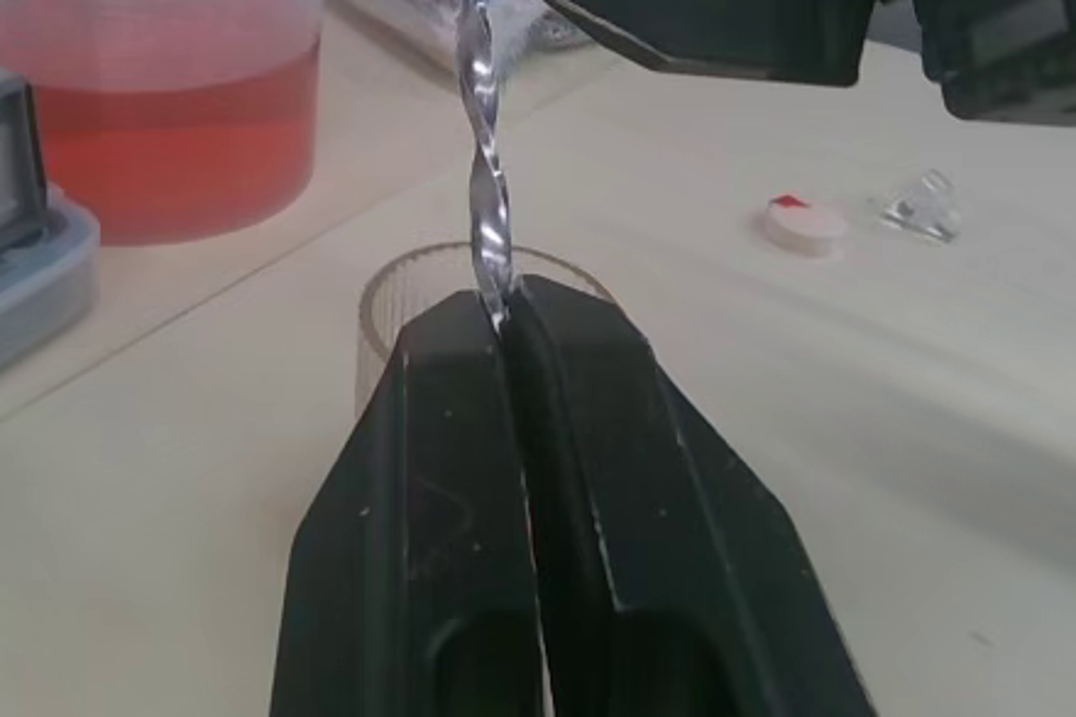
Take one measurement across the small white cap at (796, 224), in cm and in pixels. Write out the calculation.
Actual size ≈ 3.5 cm
Edge pixels: (767, 215), (841, 239)
Size in the image = sqrt((841 - 767)^2 + (239 - 215)^2) = 78 px
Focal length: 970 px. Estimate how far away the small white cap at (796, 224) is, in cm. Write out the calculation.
Depth = focal length * actual size / size in the image = 970 * 3.5 / 78 = 43.5 cm
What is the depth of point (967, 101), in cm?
17.6
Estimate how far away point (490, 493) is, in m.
0.062
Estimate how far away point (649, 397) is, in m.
0.069
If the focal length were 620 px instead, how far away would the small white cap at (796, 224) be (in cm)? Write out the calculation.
Depth = focal length * actual size / size in the image = 620 * 3.5 / 78 = 27.8 cm
